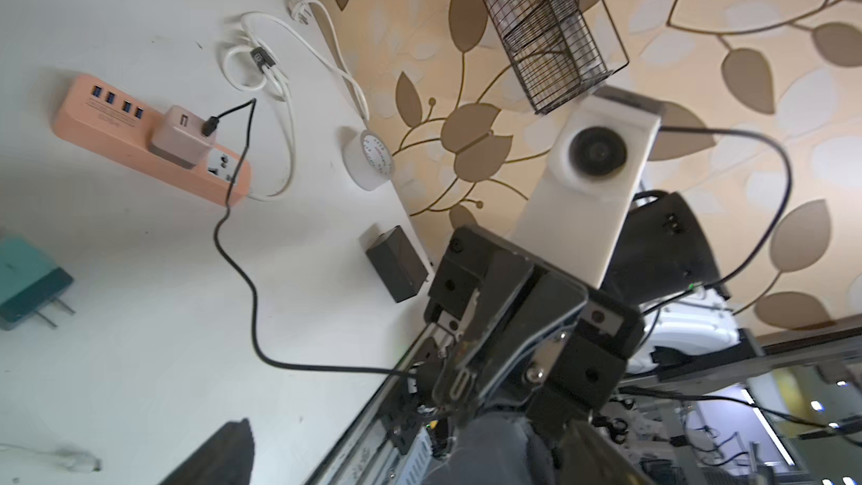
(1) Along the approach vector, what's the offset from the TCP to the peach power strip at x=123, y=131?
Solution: 0.252 m.
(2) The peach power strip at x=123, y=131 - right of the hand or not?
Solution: No.
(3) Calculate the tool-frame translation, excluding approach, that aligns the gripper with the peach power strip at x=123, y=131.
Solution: Left by 0.247 m, then up by 0.029 m.
